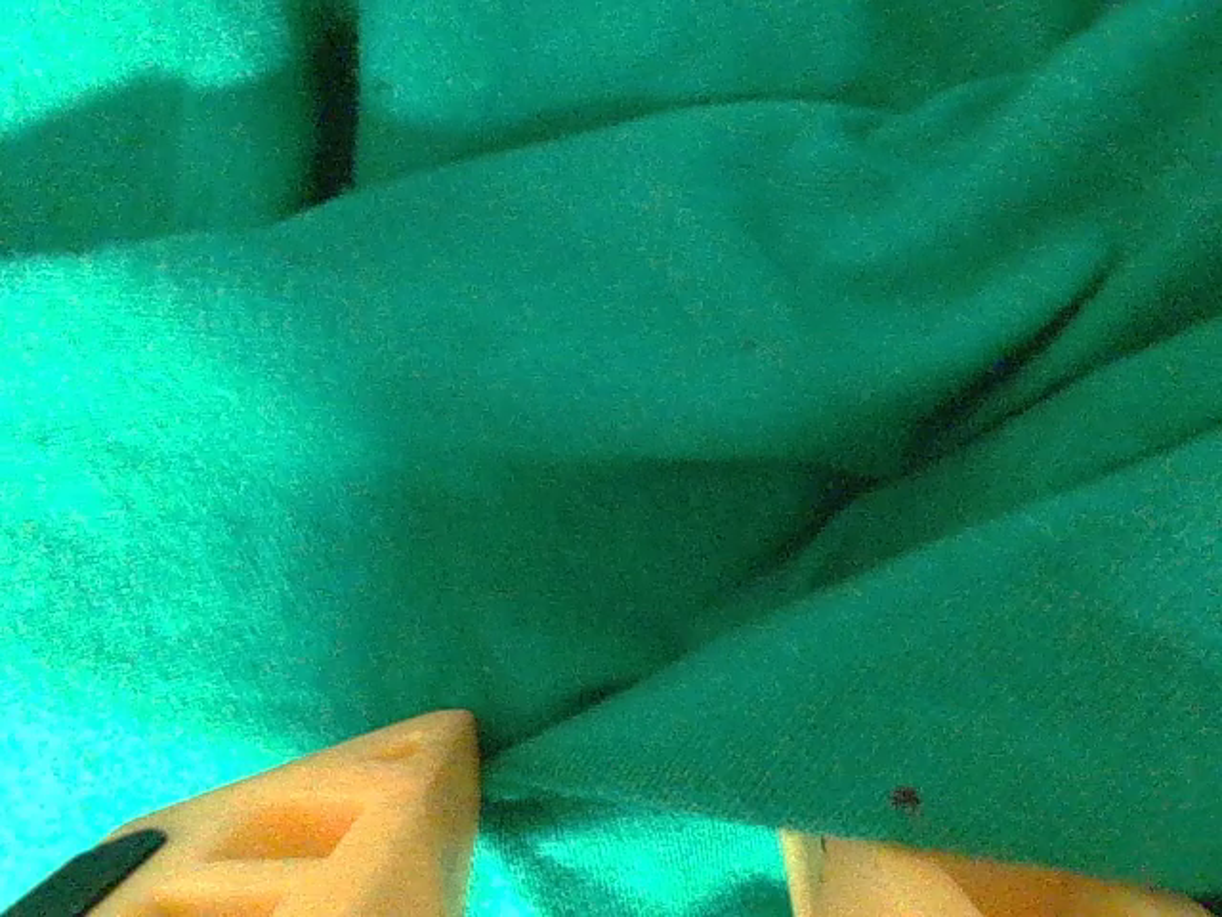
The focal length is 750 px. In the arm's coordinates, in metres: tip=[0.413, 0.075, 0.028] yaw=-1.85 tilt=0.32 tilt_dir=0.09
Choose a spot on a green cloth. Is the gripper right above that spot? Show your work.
Green cloth: pixel (718, 411)
Going straight down, the gripper lands at: (626, 742)
Error right in the image ≈ 0.011 m
Error up in the image ≈ 0.042 m
Image right, in the arm's axes = (cos(yaw), sin(yaw)) = (cos(-1.85), sin(-1.85)) = (-0.276, -0.961)
Image up, in the arm's axes = (-sin(yaw), cos(yaw)) = (0.961, -0.276)
Move = error right × image right + error up × image up = 0.011 × (-0.276, -0.961) + 0.042 × (0.961, -0.276) = (0.037, -0.022) m
Goal = tip + move = (0.413, 0.075) + (0.037, -0.022) = (0.450, 0.053) m
Length of the move = √(0.037² + (-0.022)²) = 0.043 m
Lined up (within 0.02 m)? 0.043 ≥ 0.02, so no
